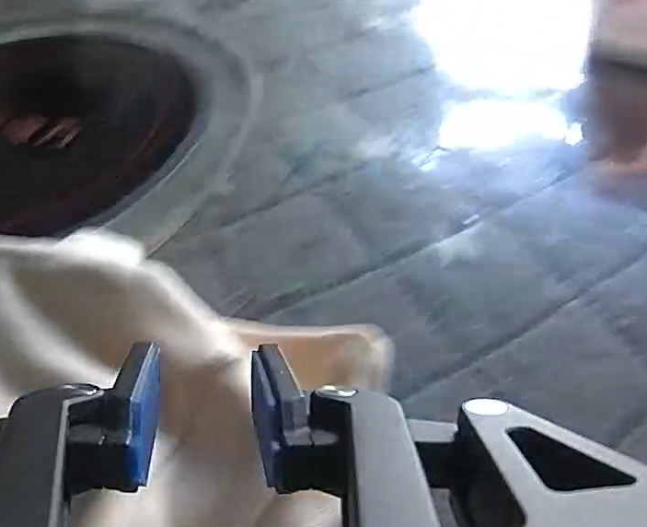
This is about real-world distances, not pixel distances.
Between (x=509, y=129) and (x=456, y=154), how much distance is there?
37 millimetres

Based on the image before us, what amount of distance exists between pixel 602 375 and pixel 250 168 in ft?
0.570

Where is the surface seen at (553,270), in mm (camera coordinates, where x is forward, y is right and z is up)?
(254, 89, -4)

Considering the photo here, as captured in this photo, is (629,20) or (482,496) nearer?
(482,496)

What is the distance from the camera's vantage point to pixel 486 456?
7.9 centimetres

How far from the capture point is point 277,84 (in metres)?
0.360

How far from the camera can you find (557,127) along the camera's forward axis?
329 mm

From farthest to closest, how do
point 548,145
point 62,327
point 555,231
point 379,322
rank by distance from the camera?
point 548,145 > point 555,231 > point 379,322 > point 62,327

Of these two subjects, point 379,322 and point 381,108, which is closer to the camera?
point 379,322

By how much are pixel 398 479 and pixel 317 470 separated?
24mm

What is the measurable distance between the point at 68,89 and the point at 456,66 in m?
0.225

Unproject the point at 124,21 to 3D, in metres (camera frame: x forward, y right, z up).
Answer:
(0.434, -0.133, 0.165)

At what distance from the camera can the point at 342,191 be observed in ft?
0.949

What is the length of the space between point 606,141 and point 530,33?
0.128m

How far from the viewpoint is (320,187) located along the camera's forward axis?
11.52 inches

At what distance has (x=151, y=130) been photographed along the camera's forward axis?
1.083 ft

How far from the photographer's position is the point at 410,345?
0.228 meters

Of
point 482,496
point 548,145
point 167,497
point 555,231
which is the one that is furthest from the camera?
point 548,145

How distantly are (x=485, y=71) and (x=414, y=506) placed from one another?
1.120 feet

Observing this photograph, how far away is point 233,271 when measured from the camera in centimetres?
25.3

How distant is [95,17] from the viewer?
0.443m

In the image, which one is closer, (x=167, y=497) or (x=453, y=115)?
(x=167, y=497)

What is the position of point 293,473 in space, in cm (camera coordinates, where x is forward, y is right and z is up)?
(9.7, -0.4, -3.1)
